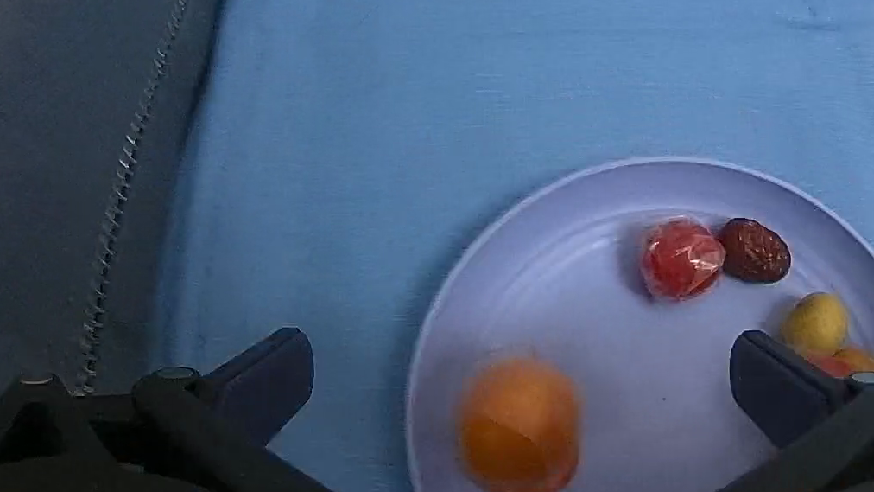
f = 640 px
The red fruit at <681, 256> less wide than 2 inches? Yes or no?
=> Yes
